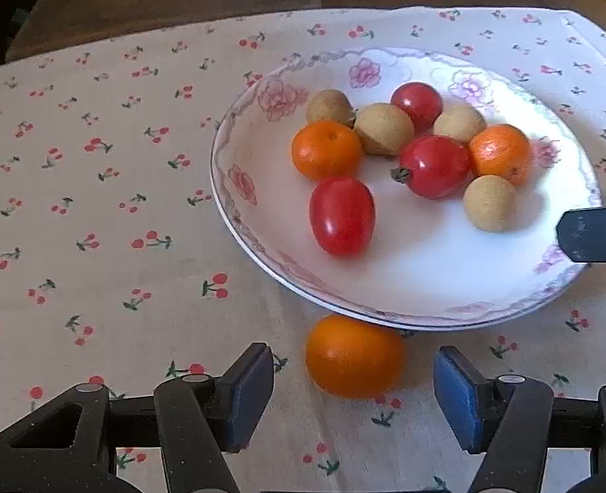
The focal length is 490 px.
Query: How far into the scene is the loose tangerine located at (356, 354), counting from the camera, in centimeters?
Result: Around 15.1 centimeters.
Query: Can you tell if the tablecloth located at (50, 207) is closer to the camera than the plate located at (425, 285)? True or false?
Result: False.
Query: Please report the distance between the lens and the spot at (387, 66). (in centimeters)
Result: Around 27.1 centimeters.
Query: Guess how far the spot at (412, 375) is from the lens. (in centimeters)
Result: Around 18.6 centimeters.
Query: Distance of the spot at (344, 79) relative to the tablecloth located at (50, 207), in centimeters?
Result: Around 17.7 centimeters.
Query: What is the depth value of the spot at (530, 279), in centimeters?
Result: Around 18.8 centimeters.
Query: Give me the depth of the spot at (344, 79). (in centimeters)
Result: Around 26.9 centimeters.
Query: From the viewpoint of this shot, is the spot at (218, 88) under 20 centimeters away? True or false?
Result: False.
